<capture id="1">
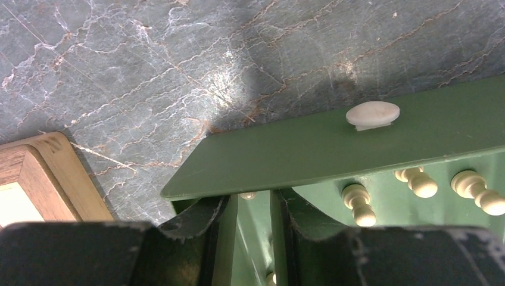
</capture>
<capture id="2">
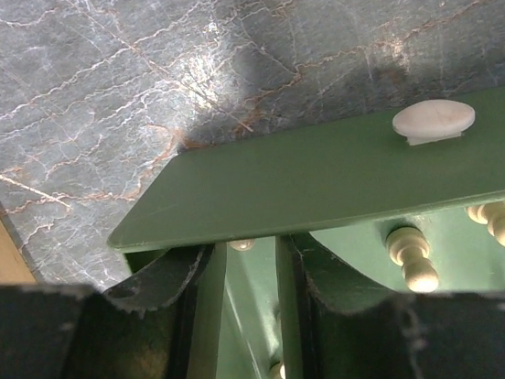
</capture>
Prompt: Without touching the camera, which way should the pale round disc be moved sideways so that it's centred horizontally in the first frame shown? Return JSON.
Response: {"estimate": "left"}

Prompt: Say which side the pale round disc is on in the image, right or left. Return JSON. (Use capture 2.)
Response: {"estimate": "right"}

